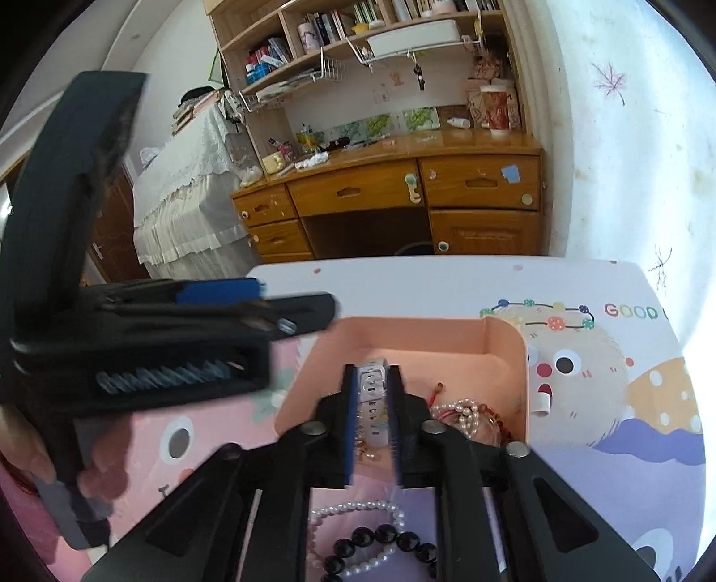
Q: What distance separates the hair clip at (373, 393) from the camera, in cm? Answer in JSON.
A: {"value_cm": 17.9}
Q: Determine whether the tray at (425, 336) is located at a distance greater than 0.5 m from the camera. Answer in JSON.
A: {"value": false}
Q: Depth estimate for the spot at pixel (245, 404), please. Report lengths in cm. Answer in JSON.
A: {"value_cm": 26.7}
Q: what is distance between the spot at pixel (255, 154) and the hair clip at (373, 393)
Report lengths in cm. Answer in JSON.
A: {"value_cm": 140.9}
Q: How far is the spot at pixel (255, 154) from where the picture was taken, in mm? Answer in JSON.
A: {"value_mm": 1149}
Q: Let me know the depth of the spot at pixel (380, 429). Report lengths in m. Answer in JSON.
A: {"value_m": 0.167}
